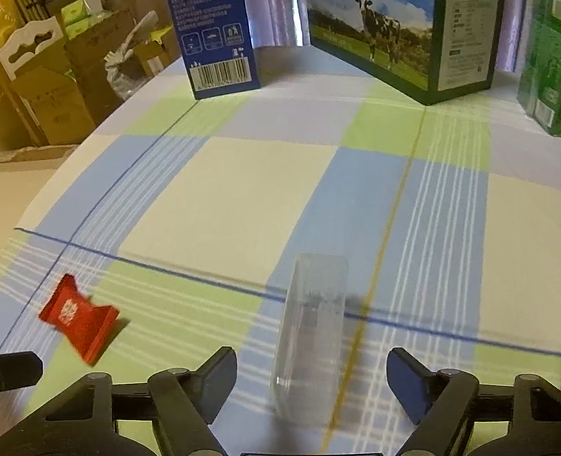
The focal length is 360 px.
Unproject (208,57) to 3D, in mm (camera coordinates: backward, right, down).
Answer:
(-421, -94, -218)

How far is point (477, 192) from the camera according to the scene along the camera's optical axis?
28.0cm

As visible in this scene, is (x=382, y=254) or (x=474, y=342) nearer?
(x=474, y=342)

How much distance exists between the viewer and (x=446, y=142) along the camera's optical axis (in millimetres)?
331

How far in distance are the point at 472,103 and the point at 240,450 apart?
1.414 ft

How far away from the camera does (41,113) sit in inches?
39.54

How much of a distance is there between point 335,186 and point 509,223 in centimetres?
15.1

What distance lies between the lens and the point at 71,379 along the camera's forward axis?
0.217 m

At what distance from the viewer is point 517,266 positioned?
22.5 centimetres

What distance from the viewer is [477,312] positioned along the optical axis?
8.18 inches

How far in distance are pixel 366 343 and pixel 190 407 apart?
15.5cm

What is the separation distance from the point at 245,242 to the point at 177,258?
5.6 centimetres

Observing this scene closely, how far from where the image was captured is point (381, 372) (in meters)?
0.194

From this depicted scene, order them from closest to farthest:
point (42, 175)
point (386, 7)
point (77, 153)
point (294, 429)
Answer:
point (294, 429), point (386, 7), point (77, 153), point (42, 175)

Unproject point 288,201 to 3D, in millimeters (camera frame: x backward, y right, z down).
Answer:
(-304, 7, -23)

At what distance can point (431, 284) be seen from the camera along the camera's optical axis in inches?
9.00

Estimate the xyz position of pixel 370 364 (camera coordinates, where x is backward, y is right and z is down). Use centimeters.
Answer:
(-19.9, 5.2, 8.0)

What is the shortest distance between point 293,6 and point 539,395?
4.856ft

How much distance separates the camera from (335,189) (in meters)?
0.305

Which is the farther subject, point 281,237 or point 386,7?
point 386,7

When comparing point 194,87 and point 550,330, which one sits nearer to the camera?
point 550,330

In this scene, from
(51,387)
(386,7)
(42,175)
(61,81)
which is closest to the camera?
(51,387)

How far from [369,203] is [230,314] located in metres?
0.141
